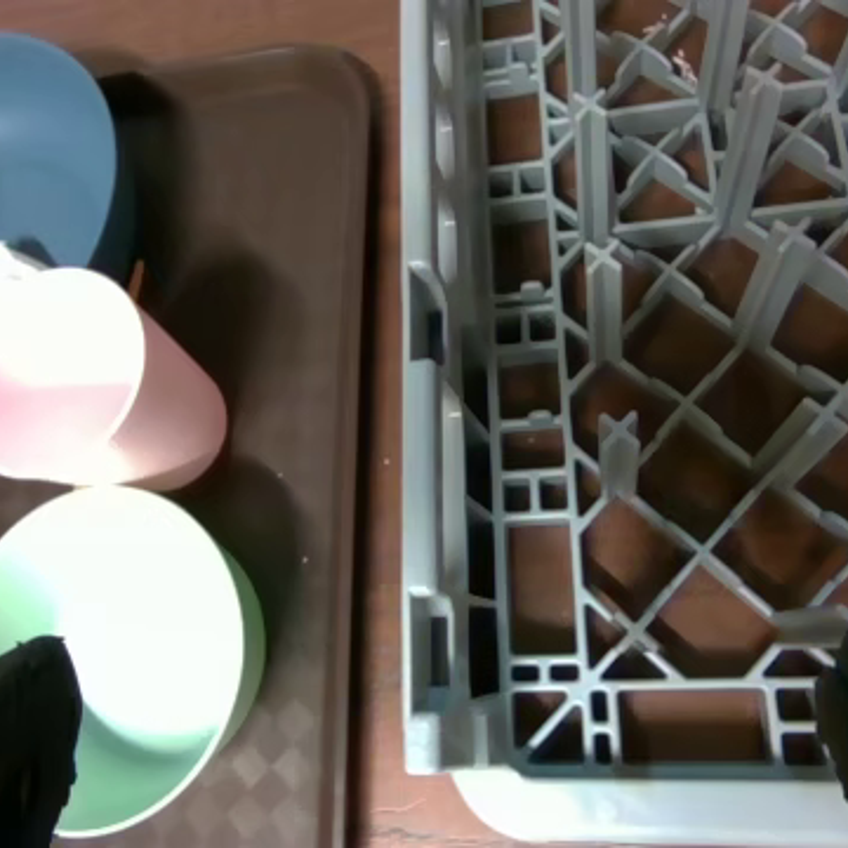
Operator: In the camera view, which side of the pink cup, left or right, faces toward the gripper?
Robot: right
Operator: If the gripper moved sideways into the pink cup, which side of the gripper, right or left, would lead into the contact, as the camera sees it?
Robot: left
